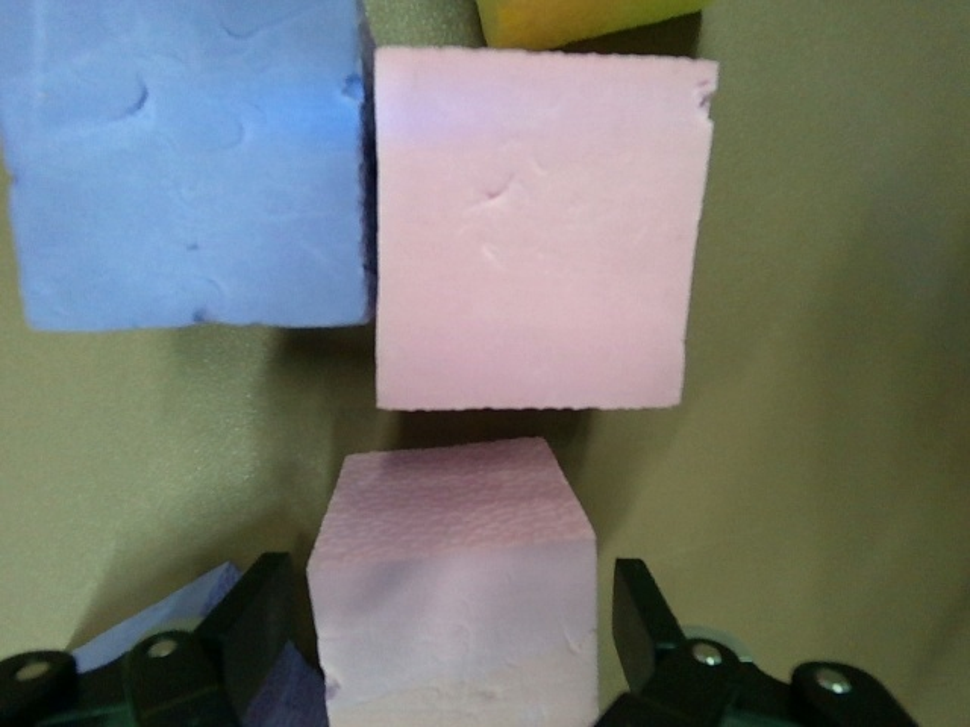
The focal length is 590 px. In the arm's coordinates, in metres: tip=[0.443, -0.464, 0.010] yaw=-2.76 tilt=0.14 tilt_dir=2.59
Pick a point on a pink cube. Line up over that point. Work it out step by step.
Pink cube: at (455, 606)
Going straight down, the gripper lands at: (452, 592)
Offset right in the image ≈ 0.000 m
Offset up in the image ≈ 0.022 m (measured parallel to the ground, though from here the point appears below the landing spot)
Image right, in the arm's axes = (cos(yaw), sin(yaw)) = (cos(-2.76), sin(-2.76)) = (-0.928, -0.372)
Image up, in the arm's axes = (-sin(yaw), cos(yaw)) = (0.372, -0.928)
Move = offset right × image right + offset up × image up = 0.000 × (-0.928, -0.372) + 0.022 × (0.372, -0.928) = (0.008, -0.020) m
New position = tip + move = (0.443, -0.464) + (0.008, -0.020) = (0.451, -0.484) m
Distance to move = √(0.008² + (-0.020)²) = 0.022 m
Lined up before moving (within 0.02 m)? 0.022 ≥ 0.02, so no
